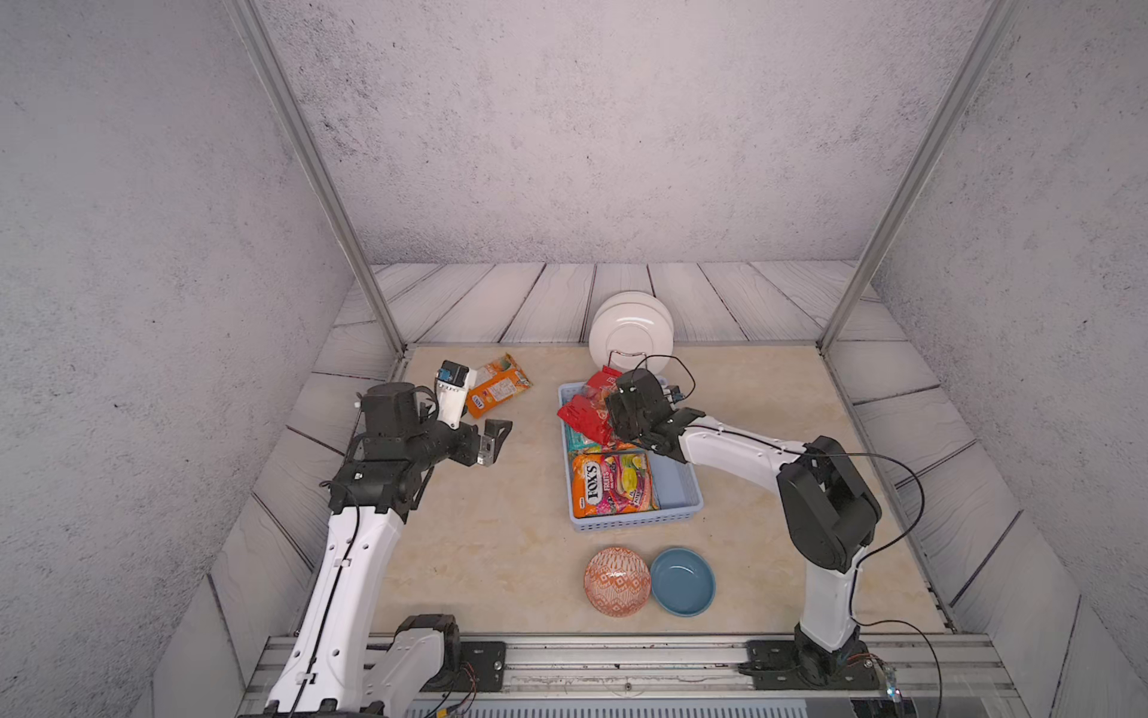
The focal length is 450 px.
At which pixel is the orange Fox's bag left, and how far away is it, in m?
(604, 483), 0.896 m
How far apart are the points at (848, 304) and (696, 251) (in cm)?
42.5
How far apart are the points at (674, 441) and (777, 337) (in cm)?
75.1
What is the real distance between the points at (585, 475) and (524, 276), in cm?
50.5
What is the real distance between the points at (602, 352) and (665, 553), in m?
0.462
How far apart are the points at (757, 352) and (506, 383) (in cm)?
67.6
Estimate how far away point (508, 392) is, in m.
1.115
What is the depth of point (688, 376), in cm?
82.7
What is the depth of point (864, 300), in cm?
111.3
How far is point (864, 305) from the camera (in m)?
1.117
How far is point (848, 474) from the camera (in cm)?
52.8
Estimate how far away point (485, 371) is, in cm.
115.3
